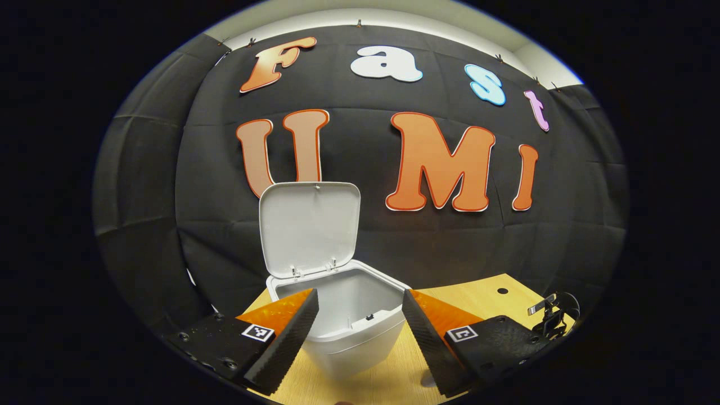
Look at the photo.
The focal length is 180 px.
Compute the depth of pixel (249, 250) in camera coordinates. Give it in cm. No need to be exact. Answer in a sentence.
The z-distance from the camera to pixel (249, 250) is 60 cm.
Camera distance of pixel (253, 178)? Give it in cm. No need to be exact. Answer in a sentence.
Pixel (253, 178) appears at a camera distance of 54 cm.
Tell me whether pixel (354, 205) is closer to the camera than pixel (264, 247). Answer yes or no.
No
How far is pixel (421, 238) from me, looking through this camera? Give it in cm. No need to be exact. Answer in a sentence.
Measured from the camera, pixel (421, 238) is 59 cm away.
